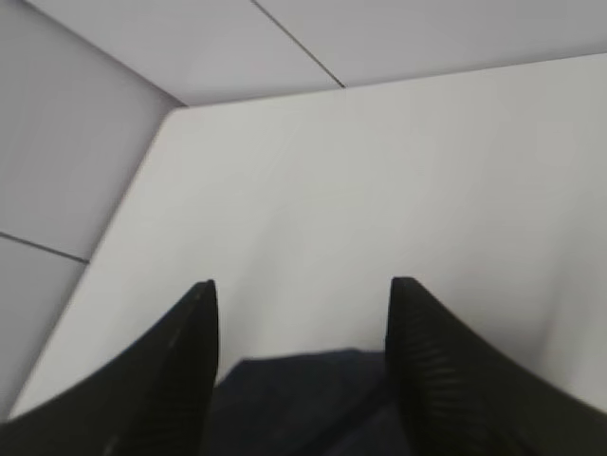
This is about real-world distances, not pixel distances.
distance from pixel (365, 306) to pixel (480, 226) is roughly 4.2 inches
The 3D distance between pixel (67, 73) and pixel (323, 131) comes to 16.6 inches.
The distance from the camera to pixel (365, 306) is 14.4 inches.
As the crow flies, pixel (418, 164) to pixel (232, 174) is 10.8 inches.
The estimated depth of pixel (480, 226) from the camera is 12.8 inches.
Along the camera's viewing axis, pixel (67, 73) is 26.5 inches out.
